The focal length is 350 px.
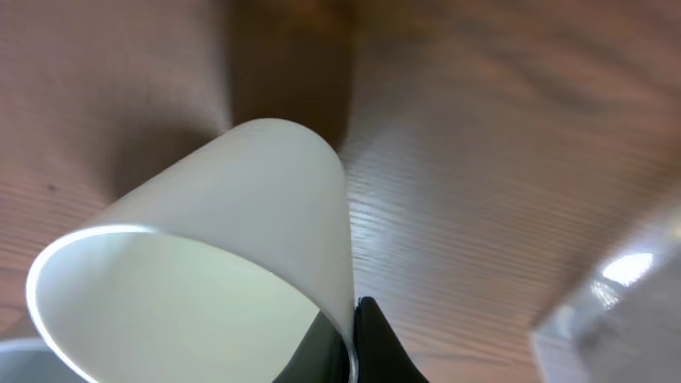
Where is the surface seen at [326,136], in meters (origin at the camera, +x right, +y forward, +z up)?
(-0.008, 0.163, 0.026)

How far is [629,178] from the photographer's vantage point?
16.7 centimetres

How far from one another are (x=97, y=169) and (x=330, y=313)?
0.168 m

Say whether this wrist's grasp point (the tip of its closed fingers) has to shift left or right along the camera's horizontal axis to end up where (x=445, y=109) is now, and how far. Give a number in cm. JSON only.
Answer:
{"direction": "right", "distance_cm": 4.6}

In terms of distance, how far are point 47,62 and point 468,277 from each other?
0.240 m

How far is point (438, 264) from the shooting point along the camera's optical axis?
0.672ft

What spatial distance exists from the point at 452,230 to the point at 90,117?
7.51 inches

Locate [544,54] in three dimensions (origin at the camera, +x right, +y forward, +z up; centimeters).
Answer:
(8.1, 13.8, 5.6)

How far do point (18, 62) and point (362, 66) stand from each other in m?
0.150

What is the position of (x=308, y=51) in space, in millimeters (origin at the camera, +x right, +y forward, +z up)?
(-15, 142, 58)

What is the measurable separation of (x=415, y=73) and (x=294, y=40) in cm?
5.2

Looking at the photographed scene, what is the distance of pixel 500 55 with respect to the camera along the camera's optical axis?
0.457 ft

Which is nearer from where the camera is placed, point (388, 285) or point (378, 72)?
point (378, 72)

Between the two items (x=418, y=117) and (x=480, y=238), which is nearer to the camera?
(x=418, y=117)

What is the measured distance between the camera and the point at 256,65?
14.6 cm

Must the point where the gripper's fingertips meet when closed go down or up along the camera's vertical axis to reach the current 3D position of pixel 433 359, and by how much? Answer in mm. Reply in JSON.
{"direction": "down", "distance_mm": 92}

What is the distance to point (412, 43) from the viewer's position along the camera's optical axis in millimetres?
138

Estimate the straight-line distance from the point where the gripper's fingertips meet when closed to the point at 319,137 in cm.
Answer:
8.9

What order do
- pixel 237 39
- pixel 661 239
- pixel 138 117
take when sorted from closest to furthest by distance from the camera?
pixel 237 39, pixel 138 117, pixel 661 239

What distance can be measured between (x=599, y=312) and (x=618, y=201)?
9.0cm

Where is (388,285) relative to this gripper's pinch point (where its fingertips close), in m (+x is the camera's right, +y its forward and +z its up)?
(0.030, 0.121, -0.025)

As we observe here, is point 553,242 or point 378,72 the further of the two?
point 553,242

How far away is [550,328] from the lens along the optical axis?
0.233 m

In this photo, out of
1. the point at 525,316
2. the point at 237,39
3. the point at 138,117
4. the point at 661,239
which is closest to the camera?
the point at 237,39

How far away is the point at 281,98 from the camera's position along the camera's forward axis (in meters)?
0.153

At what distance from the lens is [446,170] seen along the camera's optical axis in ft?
0.557

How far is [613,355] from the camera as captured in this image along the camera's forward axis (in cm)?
24.7
